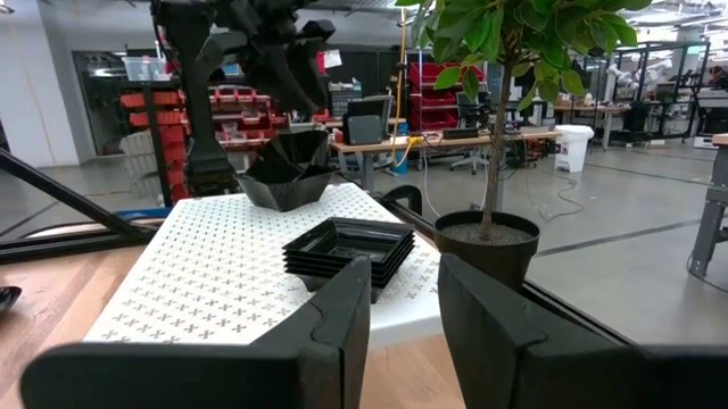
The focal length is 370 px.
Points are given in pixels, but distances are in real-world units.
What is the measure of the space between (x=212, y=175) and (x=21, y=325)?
0.339 metres

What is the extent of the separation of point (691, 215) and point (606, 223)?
0.753 meters

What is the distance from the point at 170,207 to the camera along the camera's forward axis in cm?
247.5

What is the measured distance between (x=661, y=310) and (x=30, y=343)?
2.250 m

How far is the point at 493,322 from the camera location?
6.8 cm

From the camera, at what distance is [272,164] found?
1.349 ft

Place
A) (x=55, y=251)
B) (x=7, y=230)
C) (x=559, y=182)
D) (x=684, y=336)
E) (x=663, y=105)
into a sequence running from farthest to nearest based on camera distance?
(x=663, y=105), (x=559, y=182), (x=7, y=230), (x=684, y=336), (x=55, y=251)

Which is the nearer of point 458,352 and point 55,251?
point 458,352

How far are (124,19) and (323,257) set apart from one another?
5.682 meters

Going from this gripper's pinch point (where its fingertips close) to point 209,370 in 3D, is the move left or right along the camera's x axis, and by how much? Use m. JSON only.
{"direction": "left", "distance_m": 0.026}

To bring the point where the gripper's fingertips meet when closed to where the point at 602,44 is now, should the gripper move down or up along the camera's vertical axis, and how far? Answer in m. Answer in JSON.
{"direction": "up", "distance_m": 0.143}

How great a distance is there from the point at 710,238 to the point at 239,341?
2.653m

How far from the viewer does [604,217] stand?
2.949 meters

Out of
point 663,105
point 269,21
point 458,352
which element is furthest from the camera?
point 663,105

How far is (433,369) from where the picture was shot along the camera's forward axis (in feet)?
1.146

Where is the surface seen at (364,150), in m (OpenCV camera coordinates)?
(-0.009, -0.356, 2.294)

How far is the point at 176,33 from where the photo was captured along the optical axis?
0.597 m

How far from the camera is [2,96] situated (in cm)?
408.9

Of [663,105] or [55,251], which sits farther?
[663,105]

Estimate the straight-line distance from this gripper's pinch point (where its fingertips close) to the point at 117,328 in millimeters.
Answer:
170

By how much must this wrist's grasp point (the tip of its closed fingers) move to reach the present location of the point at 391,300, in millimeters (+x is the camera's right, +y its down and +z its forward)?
(4, 35, 103)

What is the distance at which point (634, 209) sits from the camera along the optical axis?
309.9 centimetres

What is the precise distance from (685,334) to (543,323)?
2.091 metres

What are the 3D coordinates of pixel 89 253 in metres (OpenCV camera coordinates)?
(-0.480, 0.080, 0.635)

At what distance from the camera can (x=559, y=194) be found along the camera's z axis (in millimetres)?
3555

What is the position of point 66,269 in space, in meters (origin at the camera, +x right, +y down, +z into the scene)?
(-0.474, 0.098, 0.579)

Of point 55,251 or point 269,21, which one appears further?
point 55,251
